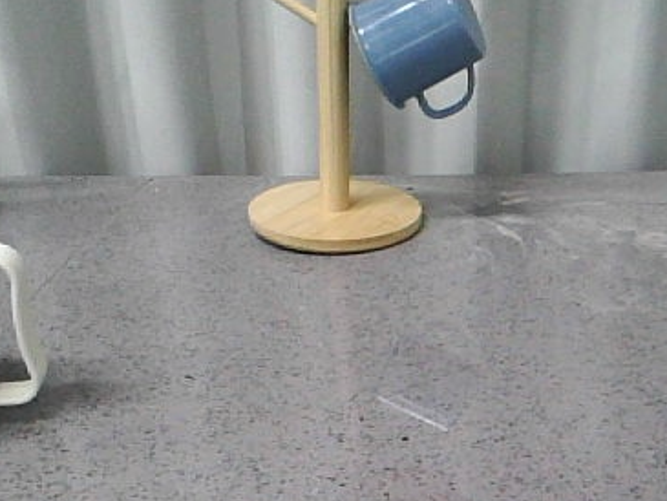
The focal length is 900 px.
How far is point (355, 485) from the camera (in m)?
0.376
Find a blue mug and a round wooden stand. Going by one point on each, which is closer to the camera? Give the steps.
Blue mug: at (419, 33), depth ≈ 56.3 cm
Round wooden stand: at (289, 216), depth ≈ 64.1 cm
Compare the depths: 56.3 < 64.1
Answer: blue mug
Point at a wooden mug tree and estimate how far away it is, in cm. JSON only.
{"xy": [335, 213], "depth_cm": 64.8}
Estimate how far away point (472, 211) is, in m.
0.691
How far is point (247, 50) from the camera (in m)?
0.758
